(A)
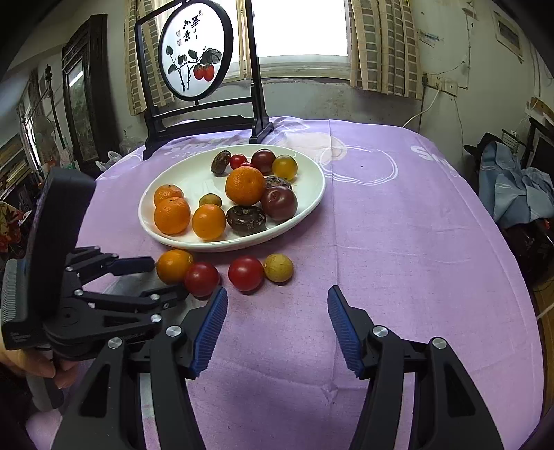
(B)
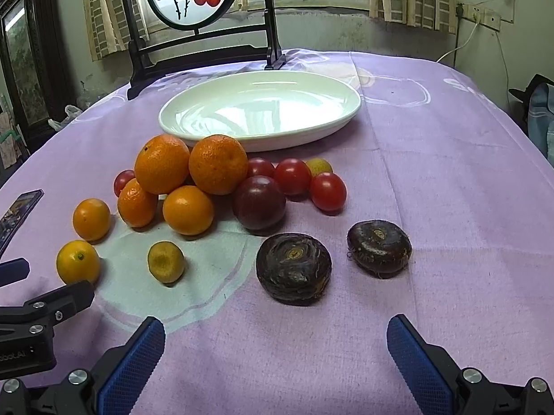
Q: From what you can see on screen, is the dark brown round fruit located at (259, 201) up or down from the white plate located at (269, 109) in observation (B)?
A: down
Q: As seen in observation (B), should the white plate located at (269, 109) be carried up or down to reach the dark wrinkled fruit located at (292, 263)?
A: down
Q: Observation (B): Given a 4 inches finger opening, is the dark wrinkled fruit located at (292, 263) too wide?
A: No.
